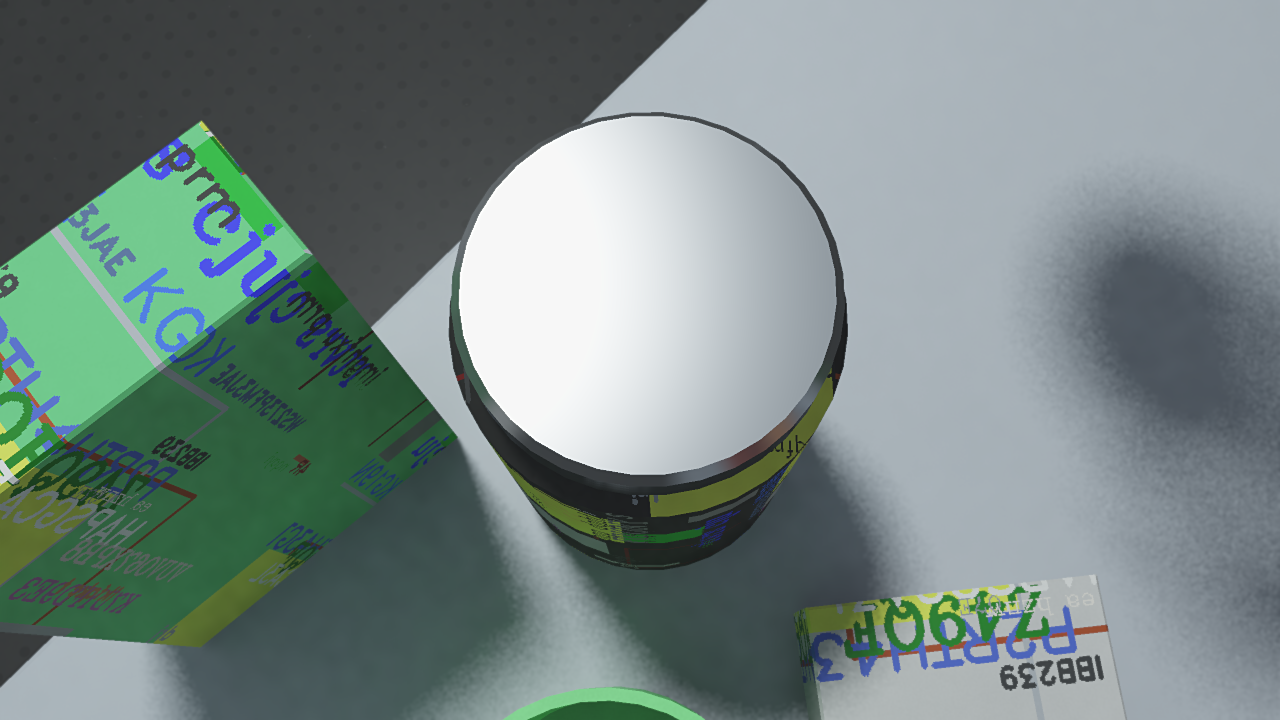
In camera coordinates, the box at (184,408) has a depth of 23.1 cm.
In this image, the depth of the spot at (31,371) is roughly 21.2 cm.
Measured from the camera, the closer of the jar at (648,332) and the spot at (809,166) is the jar at (648,332).
The estimated depth of the spot at (821,656) from the camera is 33.3 cm.
Measured point to point, the jar at (648,332) and the spot at (821,656) are 13.9 cm apart.
The camera depth at the spot at (173,344) is 21.3 cm.
Measured from the camera, the closer of the spot at (836,69) and the spot at (489,228) is the spot at (489,228).
